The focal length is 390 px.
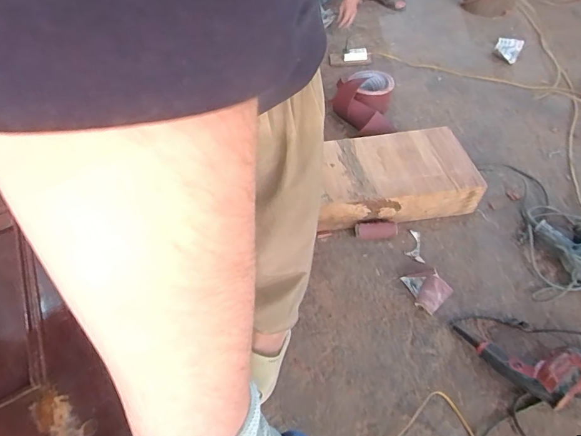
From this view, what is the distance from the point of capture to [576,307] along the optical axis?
111.2 cm

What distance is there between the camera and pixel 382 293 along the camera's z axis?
3.667 feet

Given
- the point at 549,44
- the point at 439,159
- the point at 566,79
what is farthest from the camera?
the point at 549,44

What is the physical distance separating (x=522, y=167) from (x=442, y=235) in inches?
17.26

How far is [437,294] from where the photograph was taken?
1.072m

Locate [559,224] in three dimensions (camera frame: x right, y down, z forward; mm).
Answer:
(801, 20, 1231)

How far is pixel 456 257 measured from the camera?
46.58 inches

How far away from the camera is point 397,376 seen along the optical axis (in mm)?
962

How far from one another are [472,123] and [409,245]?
65.8 centimetres

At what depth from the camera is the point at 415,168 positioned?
1258 mm

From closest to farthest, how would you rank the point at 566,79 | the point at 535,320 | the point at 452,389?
the point at 452,389
the point at 535,320
the point at 566,79

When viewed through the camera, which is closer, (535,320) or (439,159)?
(535,320)

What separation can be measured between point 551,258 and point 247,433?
4.117 feet

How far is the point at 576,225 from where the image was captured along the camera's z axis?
1.186 meters

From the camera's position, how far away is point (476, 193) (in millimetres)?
1215

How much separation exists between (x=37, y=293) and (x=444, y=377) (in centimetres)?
95.0

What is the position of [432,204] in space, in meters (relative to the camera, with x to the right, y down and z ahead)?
(0.434, -0.041, 1.240)

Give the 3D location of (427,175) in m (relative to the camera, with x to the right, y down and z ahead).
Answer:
(0.415, -0.131, 1.230)

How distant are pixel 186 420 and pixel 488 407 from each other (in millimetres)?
1007

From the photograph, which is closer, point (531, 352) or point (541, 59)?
point (531, 352)

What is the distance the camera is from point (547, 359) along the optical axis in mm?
968

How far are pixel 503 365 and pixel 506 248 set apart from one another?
39.8cm
